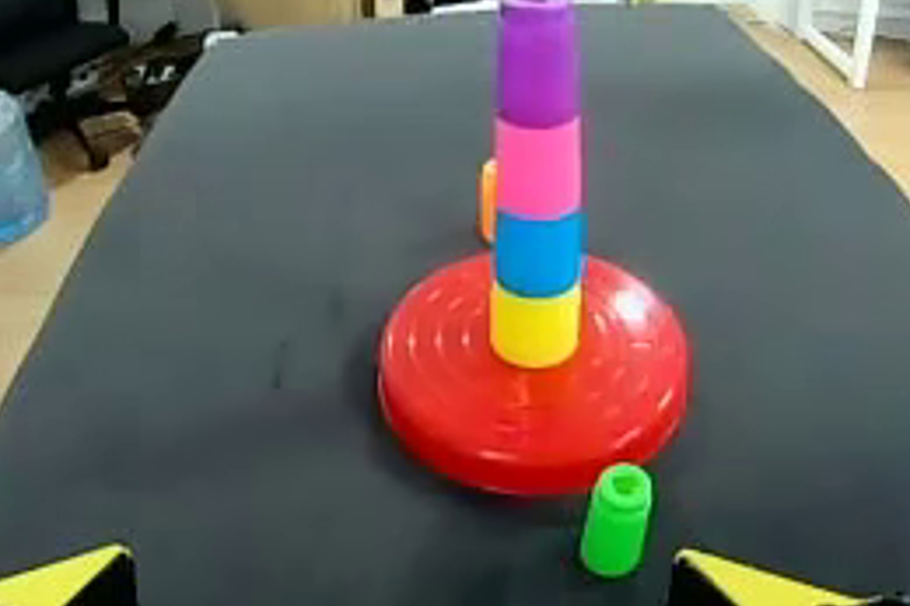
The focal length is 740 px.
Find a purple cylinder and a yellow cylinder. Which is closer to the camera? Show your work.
Purple cylinder: at (540, 64), depth ~ 28.9 cm
Yellow cylinder: at (530, 331), depth ~ 36.8 cm
Compare the depths: 28.9 < 36.8
Closer to the camera: purple cylinder
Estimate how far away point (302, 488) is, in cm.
36.3
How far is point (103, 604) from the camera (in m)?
0.09
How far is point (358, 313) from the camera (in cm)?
46.9
